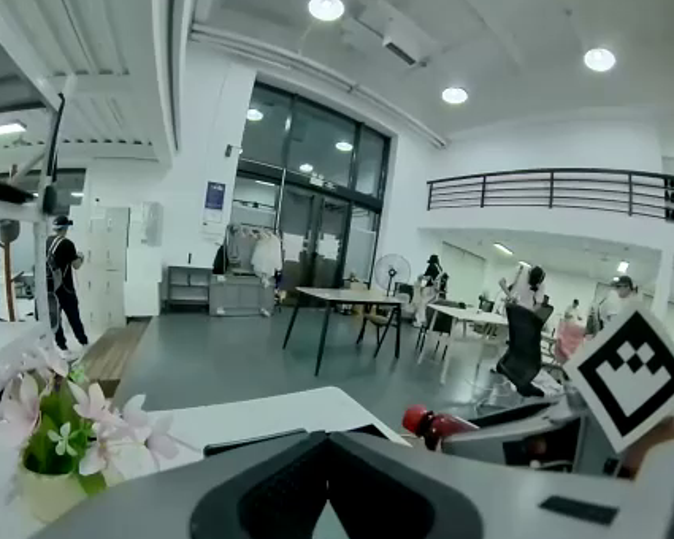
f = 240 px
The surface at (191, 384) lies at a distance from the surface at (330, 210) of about 4.43 meters.
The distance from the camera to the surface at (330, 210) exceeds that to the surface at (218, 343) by 2.81 meters.
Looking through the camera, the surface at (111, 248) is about 2.64 meters away.
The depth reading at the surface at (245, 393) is 1.57 meters.
